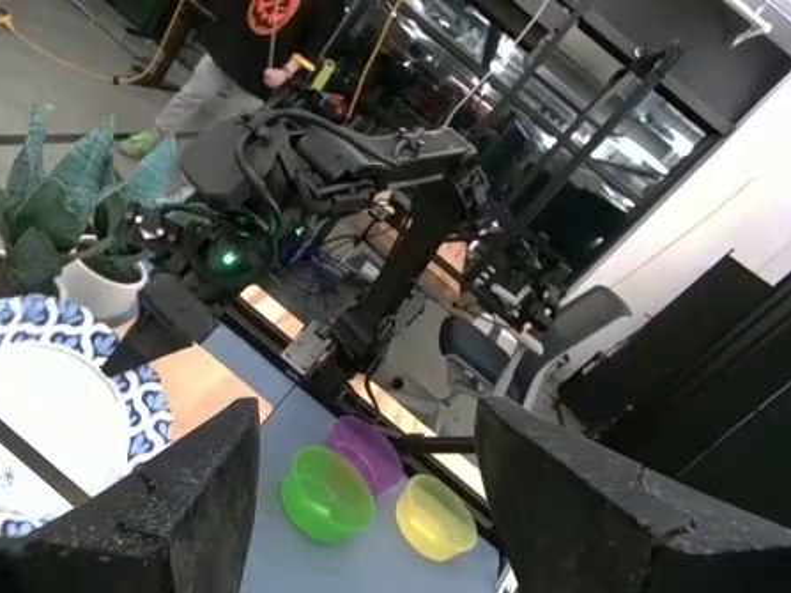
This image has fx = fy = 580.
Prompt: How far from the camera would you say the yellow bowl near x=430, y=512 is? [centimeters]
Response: Roughly 79.7 centimeters.

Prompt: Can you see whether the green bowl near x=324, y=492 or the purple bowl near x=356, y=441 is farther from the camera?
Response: Looks like the purple bowl.

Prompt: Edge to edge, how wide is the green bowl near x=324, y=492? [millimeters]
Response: Best guess: 109 millimeters.

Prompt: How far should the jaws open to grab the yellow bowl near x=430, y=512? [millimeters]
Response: Somewhere near 110 millimeters.

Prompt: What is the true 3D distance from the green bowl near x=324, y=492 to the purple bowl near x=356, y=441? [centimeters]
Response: Somewhere around 14.7 centimeters.

